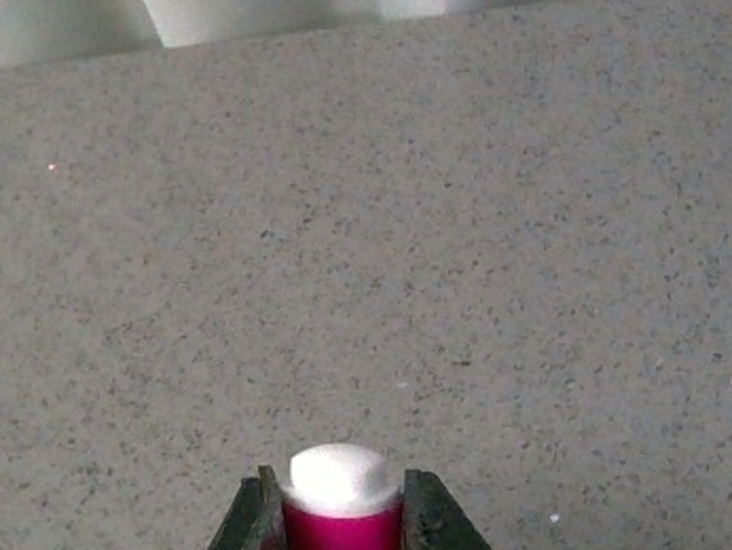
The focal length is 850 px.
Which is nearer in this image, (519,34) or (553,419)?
(553,419)

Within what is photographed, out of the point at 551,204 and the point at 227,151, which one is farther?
the point at 227,151

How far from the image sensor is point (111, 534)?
0.294m

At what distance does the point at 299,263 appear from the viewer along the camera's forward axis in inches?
13.99

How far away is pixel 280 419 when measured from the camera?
31.0 centimetres

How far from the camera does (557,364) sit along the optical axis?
0.303 metres

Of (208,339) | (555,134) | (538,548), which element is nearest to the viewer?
(538,548)

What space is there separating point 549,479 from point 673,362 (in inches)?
2.37

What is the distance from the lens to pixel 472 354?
312 mm

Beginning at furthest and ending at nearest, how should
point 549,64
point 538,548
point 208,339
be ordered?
point 549,64, point 208,339, point 538,548

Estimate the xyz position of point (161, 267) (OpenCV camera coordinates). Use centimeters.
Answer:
(-9.1, -0.3, 36.9)

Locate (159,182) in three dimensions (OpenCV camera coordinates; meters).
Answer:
(-0.100, -0.044, 0.403)

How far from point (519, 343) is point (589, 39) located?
0.169m

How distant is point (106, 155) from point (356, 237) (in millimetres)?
151

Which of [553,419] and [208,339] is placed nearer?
[553,419]

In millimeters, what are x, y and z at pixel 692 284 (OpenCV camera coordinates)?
(116, 4, 313)

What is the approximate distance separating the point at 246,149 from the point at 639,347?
0.203m

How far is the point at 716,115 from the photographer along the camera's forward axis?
36.1cm

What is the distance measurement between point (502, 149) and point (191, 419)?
0.573 ft

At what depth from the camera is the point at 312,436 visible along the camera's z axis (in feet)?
0.994

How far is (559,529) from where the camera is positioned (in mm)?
267

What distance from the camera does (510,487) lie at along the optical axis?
0.278 metres

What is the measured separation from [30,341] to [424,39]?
0.784 ft
